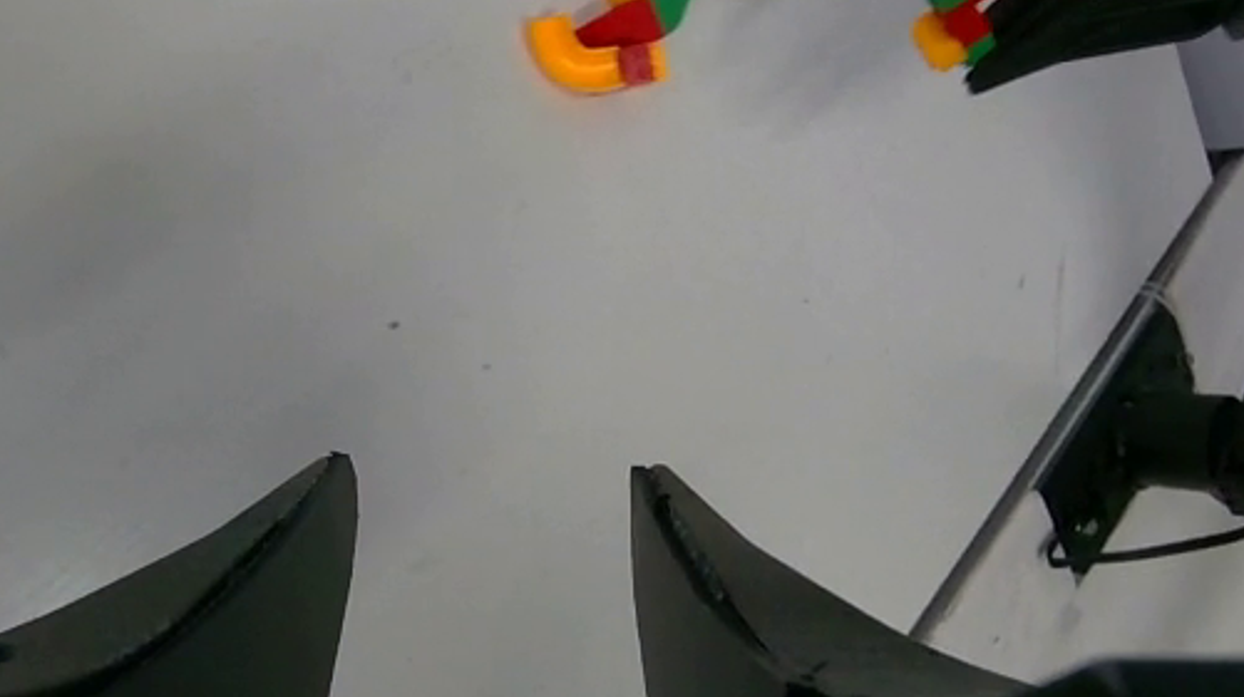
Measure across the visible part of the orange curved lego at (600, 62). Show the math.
Physical span ≈ 5.7 cm
Edge pixels: (528, 40), (661, 81)
Span in the image = sqrt((661 - 528)^2 + (81 - 40)^2) = 139 px
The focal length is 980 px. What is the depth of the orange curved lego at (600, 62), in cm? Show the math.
Distance = focal length * physical span / span in the image = 980 * 5.7 / 139 = 40.2 cm
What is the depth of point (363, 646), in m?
0.34
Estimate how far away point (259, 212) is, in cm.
32.0
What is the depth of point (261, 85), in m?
0.32
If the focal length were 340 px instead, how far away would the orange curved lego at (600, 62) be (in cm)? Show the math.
Distance = focal length * physical span / span in the image = 340 * 5.7 / 139 = 13.9 cm
